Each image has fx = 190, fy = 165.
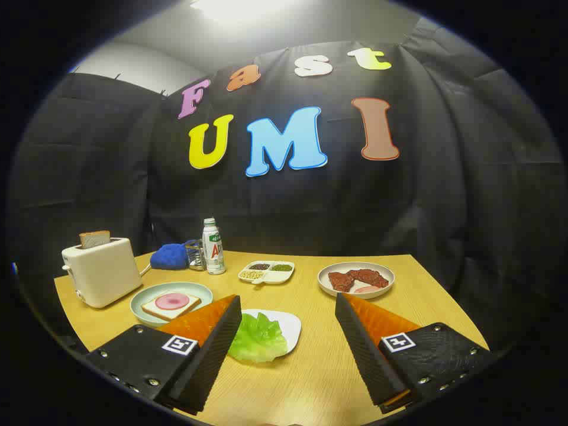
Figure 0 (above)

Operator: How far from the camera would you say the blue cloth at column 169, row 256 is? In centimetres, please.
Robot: 59.3 cm, roughly.
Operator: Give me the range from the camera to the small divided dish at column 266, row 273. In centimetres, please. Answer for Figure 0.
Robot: Estimated at 55.4 cm.
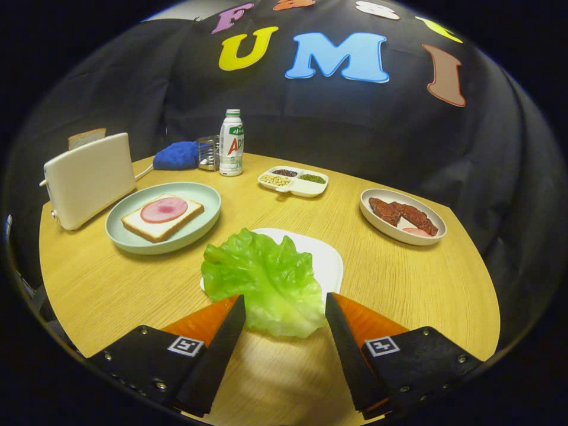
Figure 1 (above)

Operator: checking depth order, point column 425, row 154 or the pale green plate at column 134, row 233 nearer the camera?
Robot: The closer one is the pale green plate at column 134, row 233.
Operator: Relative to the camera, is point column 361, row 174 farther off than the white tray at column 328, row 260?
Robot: yes
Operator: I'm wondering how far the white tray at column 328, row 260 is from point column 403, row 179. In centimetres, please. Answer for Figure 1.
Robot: About 49.0 cm.
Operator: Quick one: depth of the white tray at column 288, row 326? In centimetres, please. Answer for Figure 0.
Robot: Around 29.2 cm.
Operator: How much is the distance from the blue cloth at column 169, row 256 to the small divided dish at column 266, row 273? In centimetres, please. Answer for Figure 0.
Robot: Around 36.3 cm, point to point.
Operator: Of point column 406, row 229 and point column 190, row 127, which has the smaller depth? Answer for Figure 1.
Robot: Point column 406, row 229.
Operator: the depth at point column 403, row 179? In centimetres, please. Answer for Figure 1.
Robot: Somewhere near 53.7 cm.
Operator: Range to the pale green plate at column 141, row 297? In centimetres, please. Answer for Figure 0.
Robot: Close to 31.2 cm.
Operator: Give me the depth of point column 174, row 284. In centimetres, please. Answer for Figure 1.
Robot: About 17.8 cm from the camera.
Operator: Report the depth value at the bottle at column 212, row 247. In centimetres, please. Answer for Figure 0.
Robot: Its depth is about 57.5 cm.
